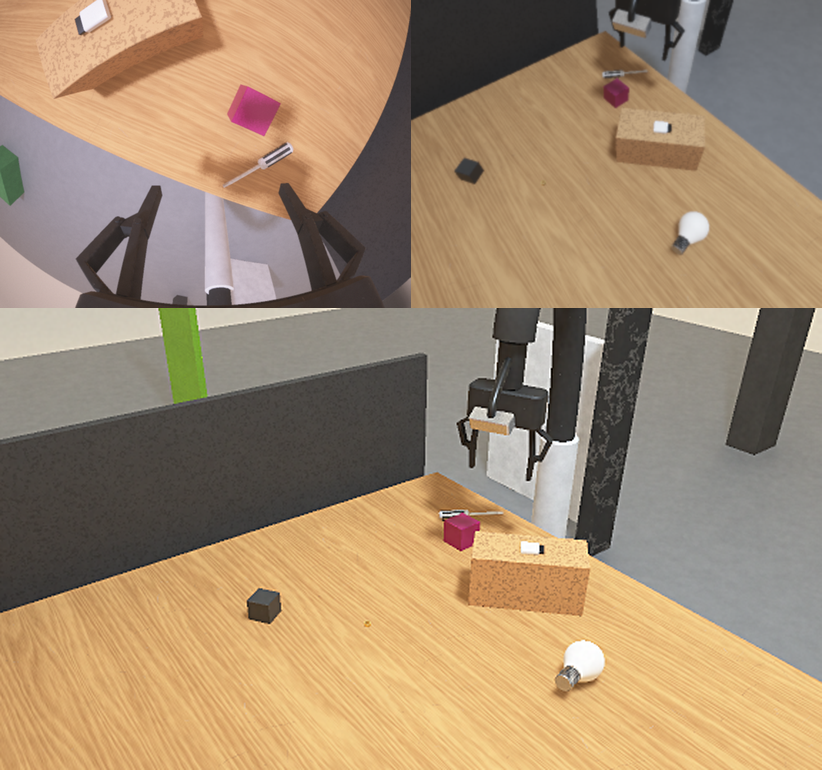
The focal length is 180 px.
Input: The screwdriver located at (266, 160) farther than the plug located at (92, 16) by?
Output: 15.3 cm
Input: What's the range from the camera to the box located at (113, 41)?
Output: 12.9 cm
Input: How far off is the block located at (252, 110) from whoever took this picture?
Output: 20.1 cm
Input: Out of the surface at (178, 236) and the surface at (338, 94), which one is the farther away?
Output: The surface at (178, 236)
Input: Compute the depth of the surface at (387, 76) in camera coordinates.
Output: 20.5 cm
Input: depth check: the surface at (14, 178) beyond the surface at (283, 29)? Answer yes or no.
Output: Yes
Input: Determine whether the surface at (136, 77) is positioned at a distance of less than 10 cm from the camera. Answer yes or no.
Output: No
Input: Give me the depth of the surface at (300, 29).
Output: 19.3 cm
